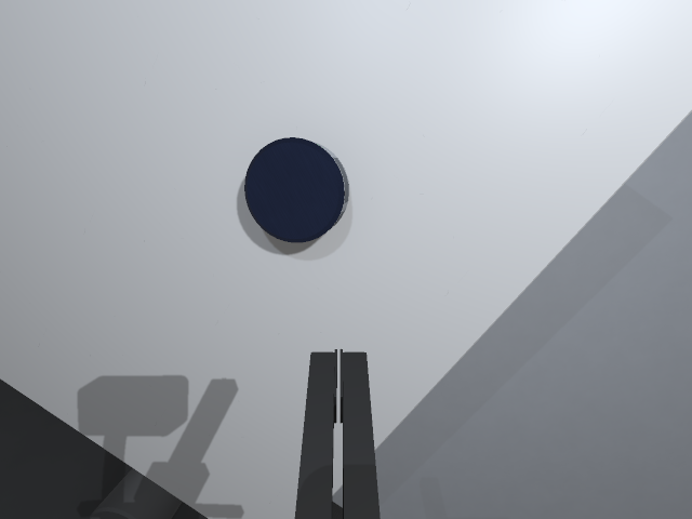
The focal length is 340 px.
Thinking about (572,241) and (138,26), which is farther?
(572,241)

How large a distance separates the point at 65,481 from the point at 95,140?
17.80 inches

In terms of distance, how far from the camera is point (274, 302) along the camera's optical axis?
0.340 m

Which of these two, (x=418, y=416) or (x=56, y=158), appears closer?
(x=56, y=158)

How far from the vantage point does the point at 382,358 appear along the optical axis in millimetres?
338

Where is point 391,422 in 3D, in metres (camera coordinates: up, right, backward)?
(-0.170, 0.048, -0.355)

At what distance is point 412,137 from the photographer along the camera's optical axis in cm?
28.3

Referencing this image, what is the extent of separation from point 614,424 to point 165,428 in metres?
1.292

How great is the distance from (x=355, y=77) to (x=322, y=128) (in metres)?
0.048

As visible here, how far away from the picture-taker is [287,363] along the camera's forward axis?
356 millimetres

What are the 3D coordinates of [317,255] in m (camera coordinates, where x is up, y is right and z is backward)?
(0.004, -0.027, -0.321)

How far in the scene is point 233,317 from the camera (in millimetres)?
352

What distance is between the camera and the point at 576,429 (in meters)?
1.093

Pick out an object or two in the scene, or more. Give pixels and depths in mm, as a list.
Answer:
- can [296, 189]: 273 mm

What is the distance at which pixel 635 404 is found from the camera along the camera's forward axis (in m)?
1.043

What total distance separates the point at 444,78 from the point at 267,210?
17.7 centimetres

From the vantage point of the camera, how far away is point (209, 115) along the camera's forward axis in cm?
30.4

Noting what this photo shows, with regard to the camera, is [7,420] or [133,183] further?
[7,420]
